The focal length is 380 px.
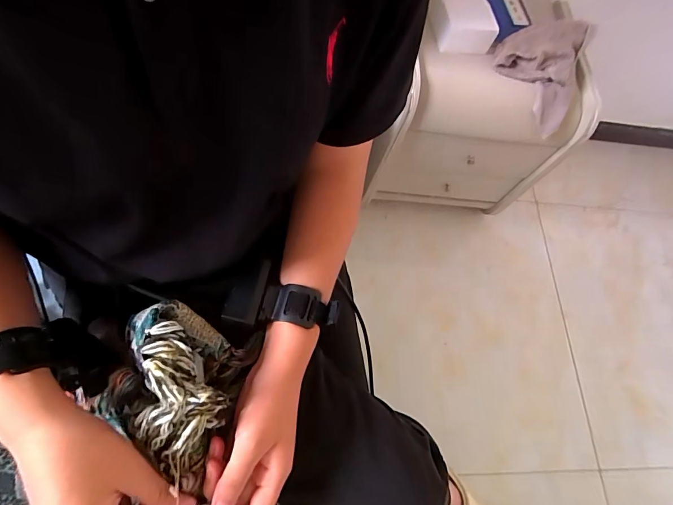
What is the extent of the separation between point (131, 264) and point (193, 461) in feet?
0.539

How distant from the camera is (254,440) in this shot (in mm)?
288

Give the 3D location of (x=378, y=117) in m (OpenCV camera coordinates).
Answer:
(0.037, -0.118, 0.336)

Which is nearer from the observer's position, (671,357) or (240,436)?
(240,436)

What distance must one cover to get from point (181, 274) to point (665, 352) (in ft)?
5.080

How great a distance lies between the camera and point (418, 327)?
1.092m

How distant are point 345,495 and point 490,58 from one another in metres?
0.866

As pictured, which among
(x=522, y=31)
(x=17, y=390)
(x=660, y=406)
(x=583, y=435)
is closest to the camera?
(x=17, y=390)

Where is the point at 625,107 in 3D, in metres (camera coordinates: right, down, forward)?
(0.766, -0.383, 1.017)

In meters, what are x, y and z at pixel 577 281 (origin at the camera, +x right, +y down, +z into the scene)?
(0.743, 0.088, 1.186)

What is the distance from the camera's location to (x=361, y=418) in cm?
36.2

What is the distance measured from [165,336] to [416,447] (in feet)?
0.860

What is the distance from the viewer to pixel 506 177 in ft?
3.334

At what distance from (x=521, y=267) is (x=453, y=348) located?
35.9 centimetres

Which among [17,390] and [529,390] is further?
[529,390]

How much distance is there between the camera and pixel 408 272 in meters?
1.150

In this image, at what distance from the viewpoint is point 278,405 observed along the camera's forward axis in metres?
0.306

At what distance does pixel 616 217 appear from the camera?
52.35 inches

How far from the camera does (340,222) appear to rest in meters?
0.371

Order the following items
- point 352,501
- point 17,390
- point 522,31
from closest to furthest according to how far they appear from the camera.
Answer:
point 17,390, point 352,501, point 522,31

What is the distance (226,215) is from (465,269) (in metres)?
1.016

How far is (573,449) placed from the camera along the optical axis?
3.343 ft
